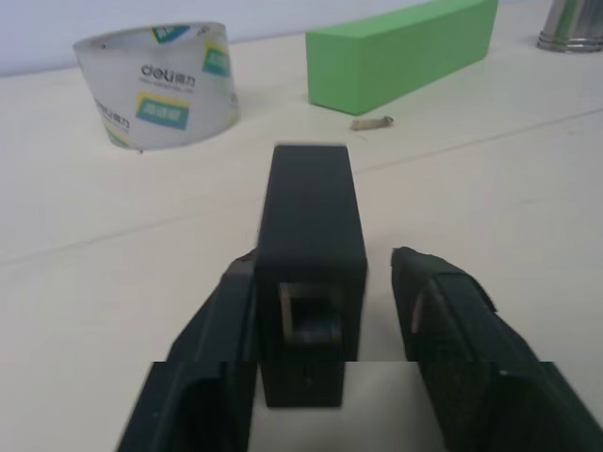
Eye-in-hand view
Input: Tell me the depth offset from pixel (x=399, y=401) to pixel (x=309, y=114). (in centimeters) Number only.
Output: 18.7
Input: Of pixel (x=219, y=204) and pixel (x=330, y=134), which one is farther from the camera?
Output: pixel (x=330, y=134)
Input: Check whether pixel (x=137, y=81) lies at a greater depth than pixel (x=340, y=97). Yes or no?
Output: no
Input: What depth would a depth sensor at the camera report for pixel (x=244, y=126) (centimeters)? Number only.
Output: 26.7
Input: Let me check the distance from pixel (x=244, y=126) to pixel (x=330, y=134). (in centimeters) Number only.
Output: 6.5
